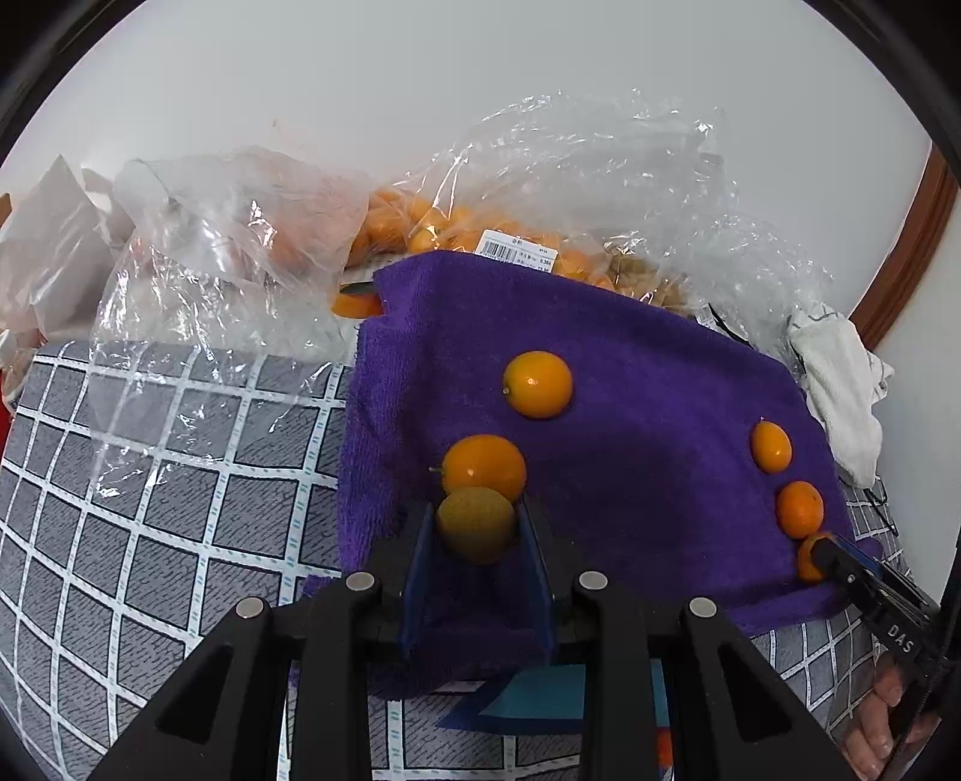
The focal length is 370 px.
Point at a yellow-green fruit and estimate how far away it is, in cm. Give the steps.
Location: (475, 519)
Opposite edges: (447, 496), (506, 549)
Apparent size = √((506 - 447)² + (549 - 496)²) = 79 px
Actual size ≈ 2.5 cm
Distance = focal length × actual size / apparent size = 370 × 2.5 / 79 = 11.7 cm
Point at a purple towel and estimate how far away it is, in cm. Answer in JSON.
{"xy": [645, 473], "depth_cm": 18.4}
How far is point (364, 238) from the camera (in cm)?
24.3
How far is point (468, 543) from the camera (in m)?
0.109
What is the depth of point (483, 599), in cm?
12.8
